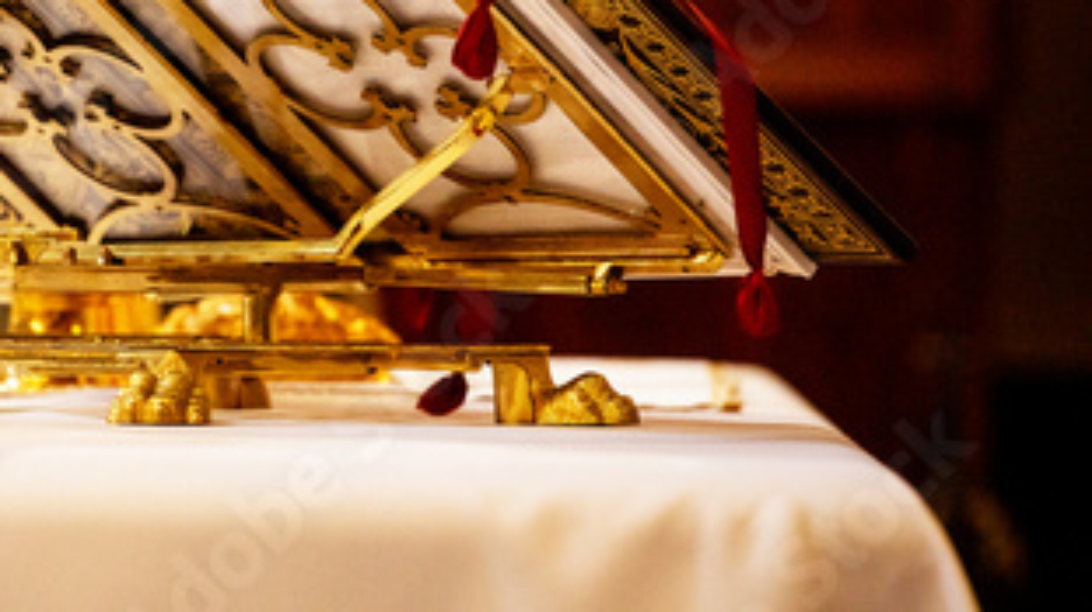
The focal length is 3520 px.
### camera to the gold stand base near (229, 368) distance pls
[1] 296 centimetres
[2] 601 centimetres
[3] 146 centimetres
3

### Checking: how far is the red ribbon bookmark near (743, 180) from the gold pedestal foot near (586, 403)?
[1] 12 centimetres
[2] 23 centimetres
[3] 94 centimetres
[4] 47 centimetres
1

